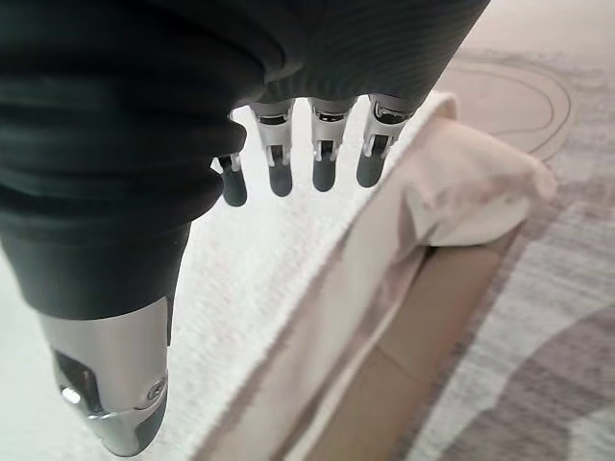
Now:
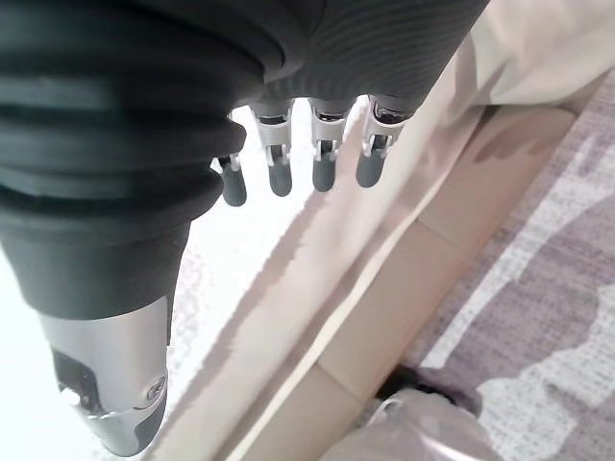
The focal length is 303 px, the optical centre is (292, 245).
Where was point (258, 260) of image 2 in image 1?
[215, 410]
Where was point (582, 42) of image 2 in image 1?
[501, 199]
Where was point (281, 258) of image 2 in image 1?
[239, 405]
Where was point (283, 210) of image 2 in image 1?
[245, 357]
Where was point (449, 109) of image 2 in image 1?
[394, 257]
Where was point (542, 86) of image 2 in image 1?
[471, 234]
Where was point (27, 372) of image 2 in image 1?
out of view
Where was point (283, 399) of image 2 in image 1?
out of view
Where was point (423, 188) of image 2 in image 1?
[377, 318]
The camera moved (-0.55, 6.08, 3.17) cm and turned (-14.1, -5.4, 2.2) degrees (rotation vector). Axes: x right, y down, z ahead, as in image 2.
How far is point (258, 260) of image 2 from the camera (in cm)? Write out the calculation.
Same point in image 1: (215, 410)
Lens distortion: small
Without the rotation = (215, 410) rotated by (14.1, 5.4, -2.2) degrees = (255, 323)
Parallax in y = 323 - 260 = 63 px
Pixels from centre = 323 - 245 = 78 px
Depth = (focal length * move down - pixels from centre * move ahead) / parallax = (303 * 6.08 - 78 * 3.17) / 63 = (1842.24 - 247.26) / 63 = 1594.98 / 63 = 25.3 cm
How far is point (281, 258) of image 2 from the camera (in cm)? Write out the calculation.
Same point in image 1: (239, 405)
Lens distortion: small
Without the rotation = (239, 405) rotated by (14.1, 5.4, -2.2) degrees = (276, 319)
Parallax in y = 319 - 258 = 61 px
Pixels from centre = 319 - 245 = 74 px
Depth = (focal length * move down - pixels from centre * move ahead) / parallax = (303 * 6.08 - 74 * 3.17) / 61 = (1842.24 - 234.58) / 61 = 1607.66 / 61 = 26.4 cm
